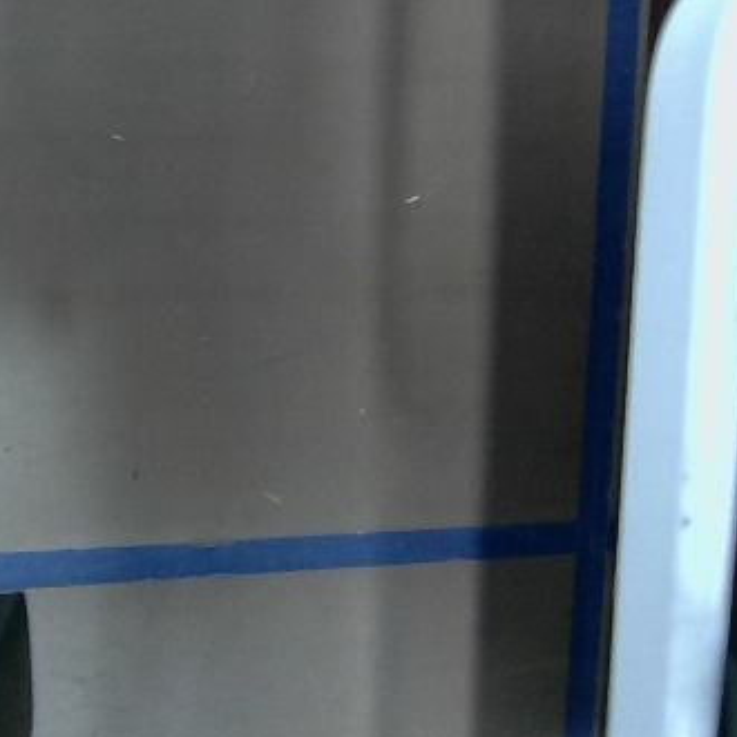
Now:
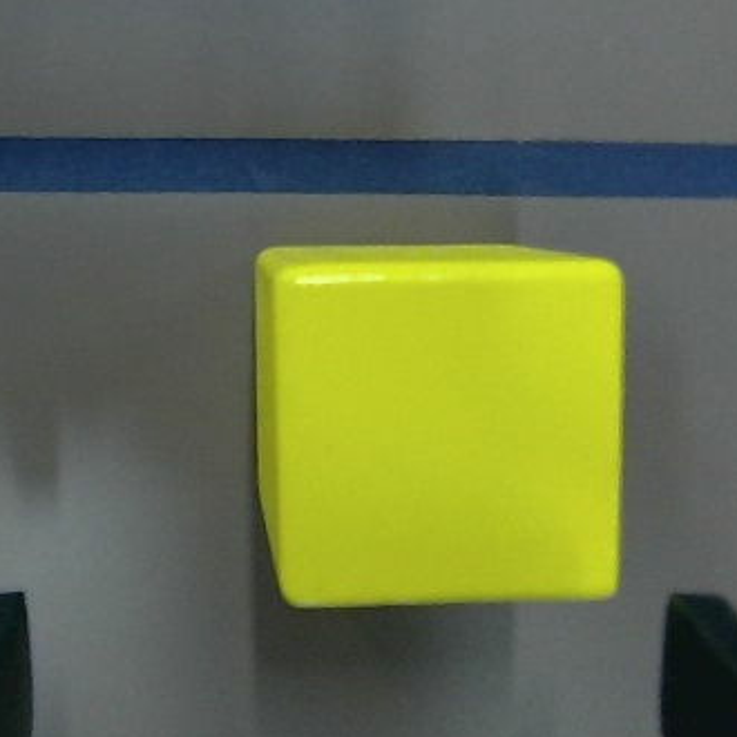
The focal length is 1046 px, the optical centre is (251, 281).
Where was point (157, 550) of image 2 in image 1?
out of view
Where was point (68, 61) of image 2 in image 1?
out of view
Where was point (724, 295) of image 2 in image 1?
out of view
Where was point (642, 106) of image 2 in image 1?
out of view
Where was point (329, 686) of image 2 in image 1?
out of view
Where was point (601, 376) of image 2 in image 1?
out of view
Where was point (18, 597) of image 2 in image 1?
on the gripper
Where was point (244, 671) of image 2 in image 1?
out of view
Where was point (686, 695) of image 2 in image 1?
on the gripper
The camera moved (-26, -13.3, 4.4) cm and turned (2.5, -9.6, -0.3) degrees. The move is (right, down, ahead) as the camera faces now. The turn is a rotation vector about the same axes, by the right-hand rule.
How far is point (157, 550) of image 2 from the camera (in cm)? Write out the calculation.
In image 1: out of view, so can't triangulate
Depth by eye ≈ 20.7 cm
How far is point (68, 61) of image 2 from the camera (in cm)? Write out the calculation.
In image 1: out of view, so can't triangulate
Depth by eye ≈ 19.7 cm
